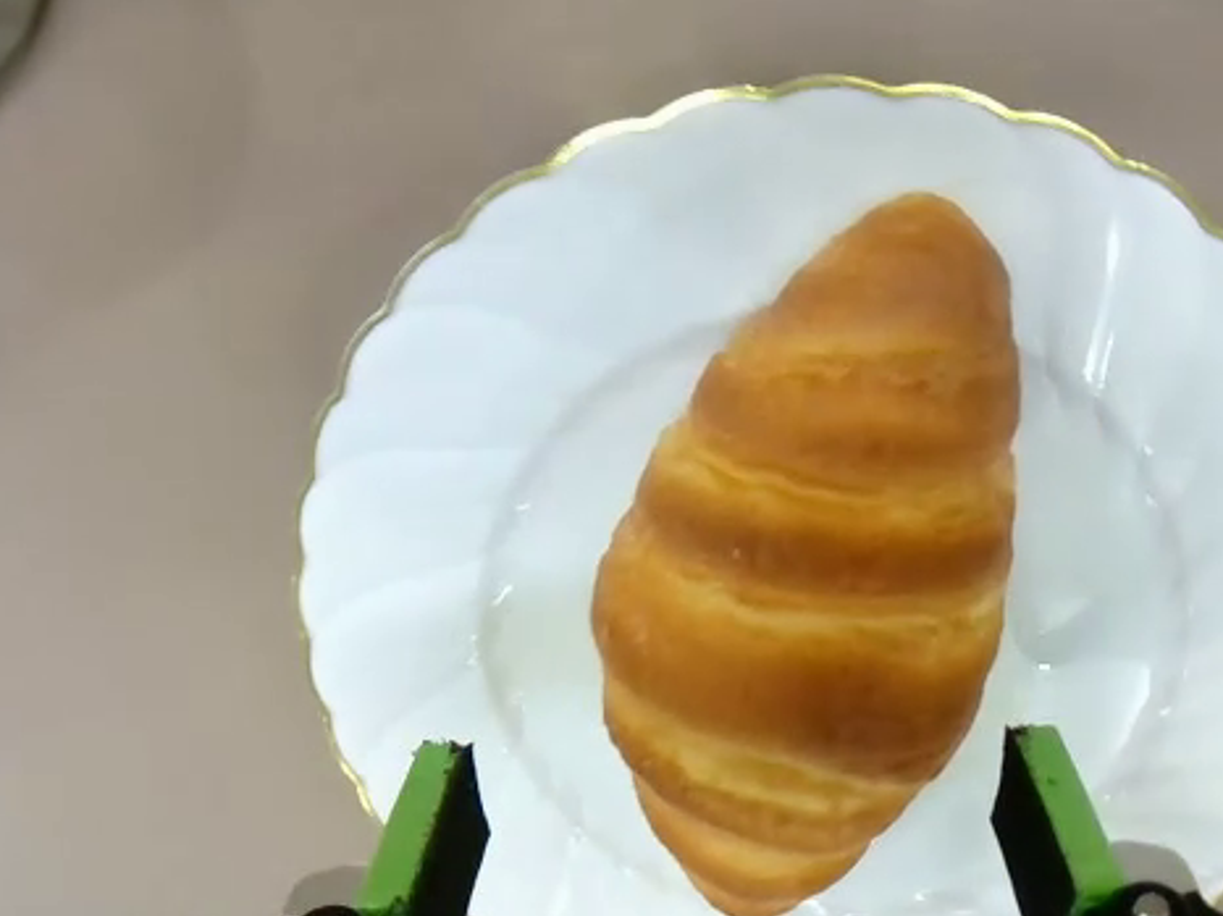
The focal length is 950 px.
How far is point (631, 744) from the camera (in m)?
0.158
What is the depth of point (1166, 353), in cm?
14.9
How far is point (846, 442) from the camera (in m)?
0.135
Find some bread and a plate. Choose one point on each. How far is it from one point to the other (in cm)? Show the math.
Bread: pixel (801, 586), depth ~ 13.6 cm
Plate: pixel (1184, 591), depth ~ 16.8 cm
Offset in the image plane ~ 8.1 cm
Depth offset = 16.8 - 13.6 = 3.2 cm
Distance = sqrt(offset in the image plane**2 + depth offset**2) = sqrt(8.1**2 + 3.2**2) = 8.7 cm
